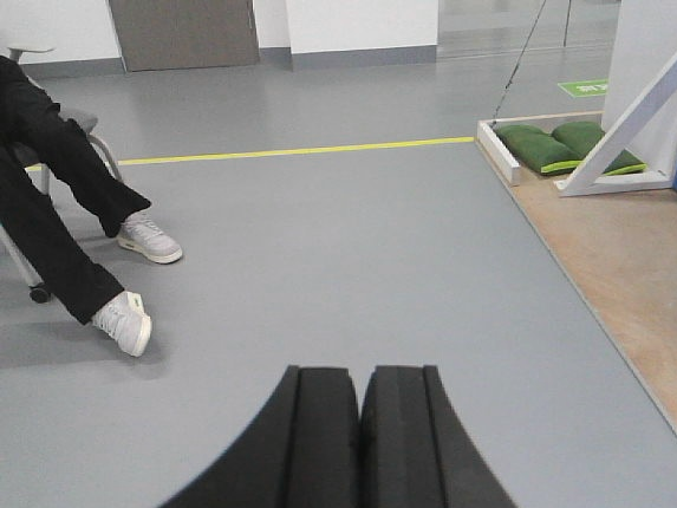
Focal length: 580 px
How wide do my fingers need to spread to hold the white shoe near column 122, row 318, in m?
0.105 m
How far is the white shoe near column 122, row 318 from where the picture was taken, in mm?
1476 mm
